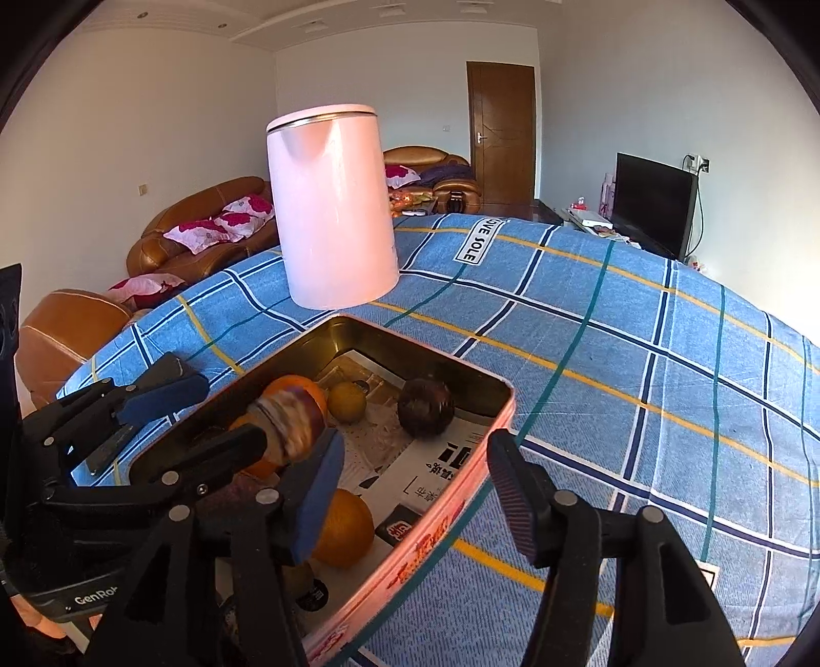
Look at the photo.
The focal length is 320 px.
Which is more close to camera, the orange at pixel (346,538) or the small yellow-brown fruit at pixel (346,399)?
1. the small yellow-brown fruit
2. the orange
2. the orange
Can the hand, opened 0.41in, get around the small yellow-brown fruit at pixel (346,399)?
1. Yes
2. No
2. No
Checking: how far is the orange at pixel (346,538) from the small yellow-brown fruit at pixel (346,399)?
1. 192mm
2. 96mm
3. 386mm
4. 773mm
2. 96mm
